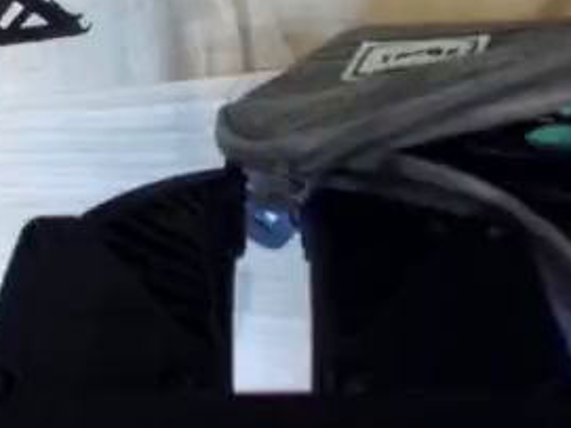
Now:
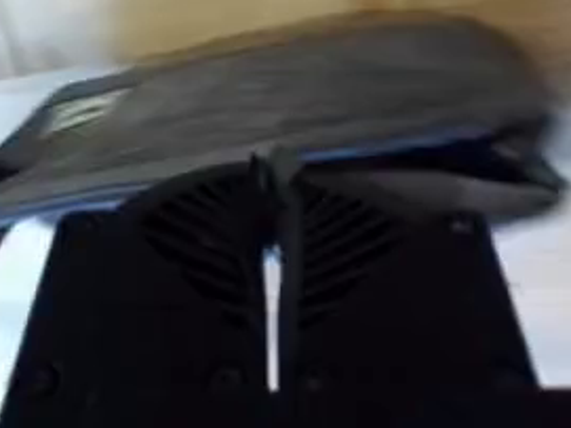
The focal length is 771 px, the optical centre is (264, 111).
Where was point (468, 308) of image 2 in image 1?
on the gripper
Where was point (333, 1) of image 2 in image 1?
out of view
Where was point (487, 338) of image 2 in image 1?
on the gripper
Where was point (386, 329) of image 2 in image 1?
on the gripper
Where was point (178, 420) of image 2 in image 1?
on the gripper
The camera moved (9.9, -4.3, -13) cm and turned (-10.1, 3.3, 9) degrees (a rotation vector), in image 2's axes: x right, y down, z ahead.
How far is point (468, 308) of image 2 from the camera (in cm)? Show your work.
Match in image 1: it moves with the camera, so can't triangulate
Depth by eye ≈ 12.4 cm
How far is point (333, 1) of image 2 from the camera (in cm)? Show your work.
Match in image 1: out of view, so can't triangulate
Depth by eye ≈ 31.4 cm
